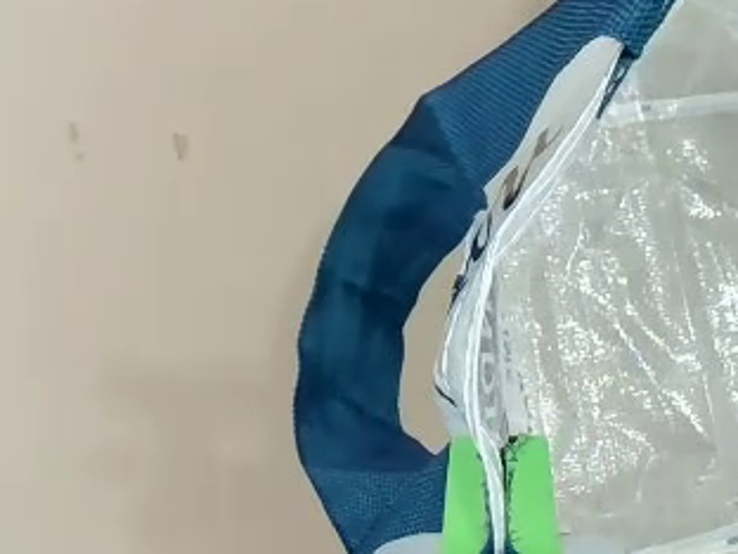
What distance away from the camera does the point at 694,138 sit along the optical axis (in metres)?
0.38

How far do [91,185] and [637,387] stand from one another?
262mm

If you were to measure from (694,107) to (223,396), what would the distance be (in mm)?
252

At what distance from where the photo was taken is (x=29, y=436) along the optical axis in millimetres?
361

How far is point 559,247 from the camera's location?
37.4 centimetres

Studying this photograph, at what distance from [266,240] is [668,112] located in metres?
0.19

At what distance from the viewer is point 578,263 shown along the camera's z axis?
0.37 metres

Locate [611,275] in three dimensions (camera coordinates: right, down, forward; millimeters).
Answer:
(107, 0, 371)

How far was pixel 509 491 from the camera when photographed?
0.412 ft

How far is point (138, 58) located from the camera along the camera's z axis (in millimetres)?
392

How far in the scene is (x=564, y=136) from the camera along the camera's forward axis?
0.15 metres

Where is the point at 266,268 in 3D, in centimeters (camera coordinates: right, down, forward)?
(-4.6, -0.3, 37.9)

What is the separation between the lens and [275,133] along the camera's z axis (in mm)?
389

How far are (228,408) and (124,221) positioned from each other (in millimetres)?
96

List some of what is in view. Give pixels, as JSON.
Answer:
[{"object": "navy handle", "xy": [391, 344]}]
